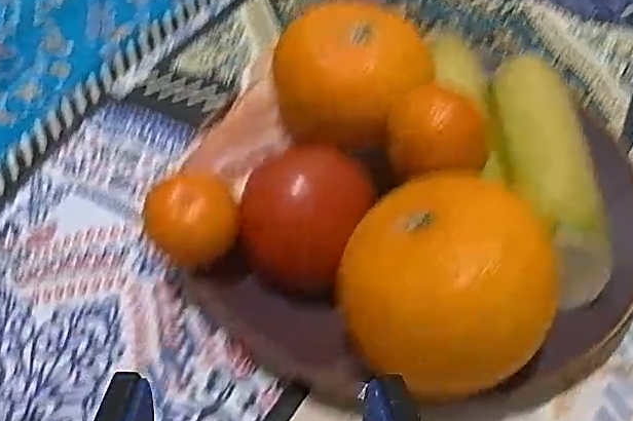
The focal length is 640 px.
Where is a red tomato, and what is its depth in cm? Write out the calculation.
Pixel: (308, 196)
Edge pixels: (266, 279), (332, 148)
Span in the image = sqrt((332 - 266)^2 + (279 - 148)^2) = 147 px
True span: about 4.9 cm
Distance from the camera = focal length * true span / span in the image = 640 * 4.9 / 147 = 21.3 cm
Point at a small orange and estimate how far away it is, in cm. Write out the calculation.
Pixel: (188, 215)
Edge pixels: (170, 175), (213, 262)
Span in the image = sqrt((213 - 170)^2 + (262 - 175)^2) = 97 px
True span: about 3.2 cm
Distance from the camera = focal length * true span / span in the image = 640 * 3.2 / 97 = 21.1 cm
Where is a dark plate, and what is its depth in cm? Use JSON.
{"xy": [291, 336], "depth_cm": 20.7}
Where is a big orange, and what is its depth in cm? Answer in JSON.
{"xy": [445, 294], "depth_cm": 15.7}
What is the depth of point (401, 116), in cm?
20.1
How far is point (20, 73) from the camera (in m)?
0.329
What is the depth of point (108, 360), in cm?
21.9
